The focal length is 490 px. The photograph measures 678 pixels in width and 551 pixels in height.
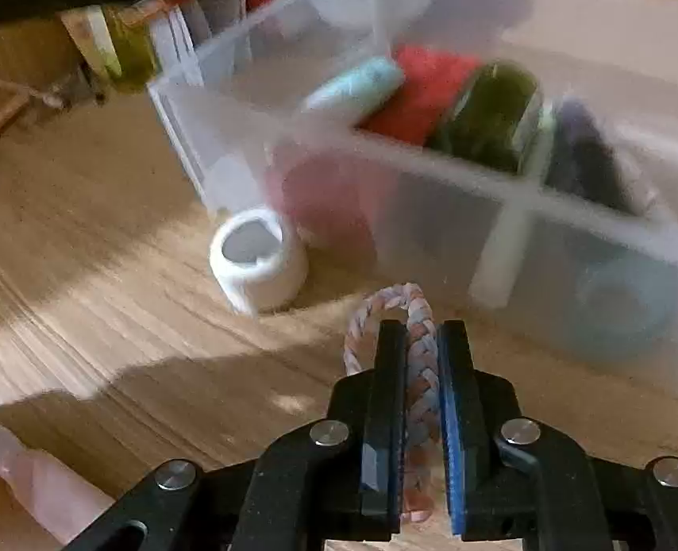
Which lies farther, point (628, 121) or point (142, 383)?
point (628, 121)

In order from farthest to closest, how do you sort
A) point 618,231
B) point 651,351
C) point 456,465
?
point 651,351, point 618,231, point 456,465

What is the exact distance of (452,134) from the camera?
0.186 metres

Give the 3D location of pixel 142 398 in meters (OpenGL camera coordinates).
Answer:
(-0.083, -0.052, -0.190)

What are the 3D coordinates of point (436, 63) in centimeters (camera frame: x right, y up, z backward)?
(5.0, 11.3, -24.1)

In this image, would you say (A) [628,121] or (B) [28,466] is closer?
(B) [28,466]

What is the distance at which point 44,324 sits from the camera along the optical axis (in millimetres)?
227

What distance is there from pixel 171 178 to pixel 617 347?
0.818ft

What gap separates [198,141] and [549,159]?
0.147m

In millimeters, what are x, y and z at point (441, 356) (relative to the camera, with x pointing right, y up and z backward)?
(22, -18, -106)

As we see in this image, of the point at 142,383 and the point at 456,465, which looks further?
the point at 142,383

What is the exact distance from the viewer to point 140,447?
17.6 centimetres

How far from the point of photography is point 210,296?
8.52 inches

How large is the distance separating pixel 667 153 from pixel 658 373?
136 mm

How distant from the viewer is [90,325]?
0.720 feet

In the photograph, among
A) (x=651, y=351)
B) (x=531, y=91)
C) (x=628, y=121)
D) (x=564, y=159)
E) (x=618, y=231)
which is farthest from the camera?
(x=628, y=121)

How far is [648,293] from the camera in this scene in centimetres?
11.3

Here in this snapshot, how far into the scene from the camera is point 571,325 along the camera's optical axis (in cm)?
14.7

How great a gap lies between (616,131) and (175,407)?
25.5 centimetres

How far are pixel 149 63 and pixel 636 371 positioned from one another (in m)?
0.403

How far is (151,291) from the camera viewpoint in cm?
22.5

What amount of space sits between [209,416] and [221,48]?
15.9 cm

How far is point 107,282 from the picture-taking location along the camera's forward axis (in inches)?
9.28
